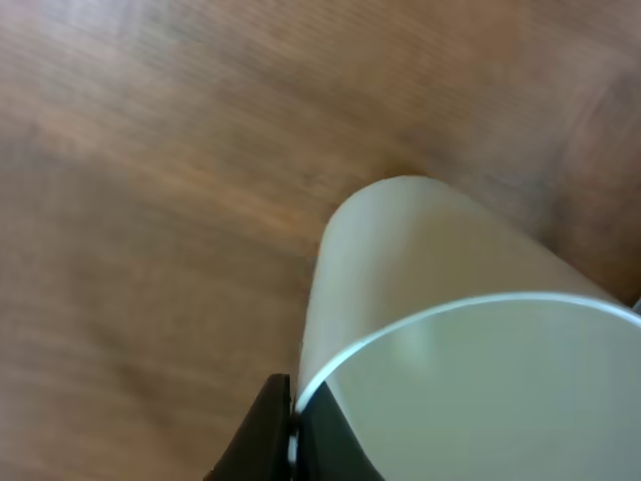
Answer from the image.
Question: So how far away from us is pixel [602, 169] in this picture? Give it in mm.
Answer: 157 millimetres

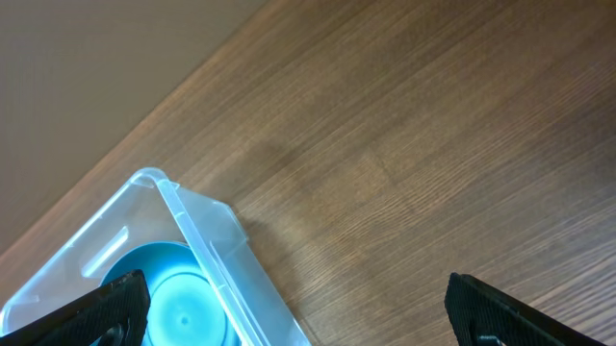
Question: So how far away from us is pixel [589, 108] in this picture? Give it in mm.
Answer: 309 millimetres

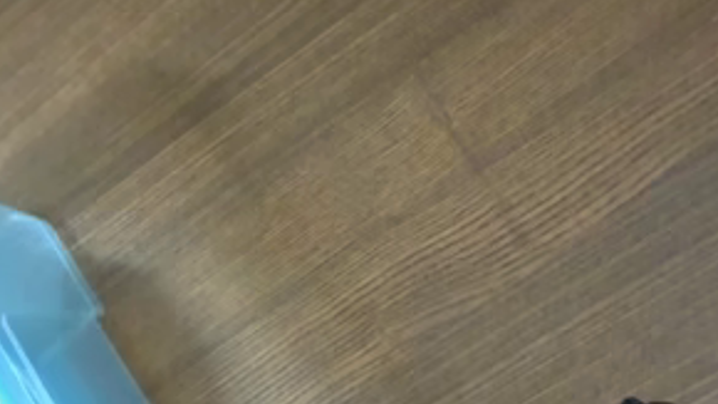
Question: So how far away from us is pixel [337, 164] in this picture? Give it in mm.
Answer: 385 millimetres

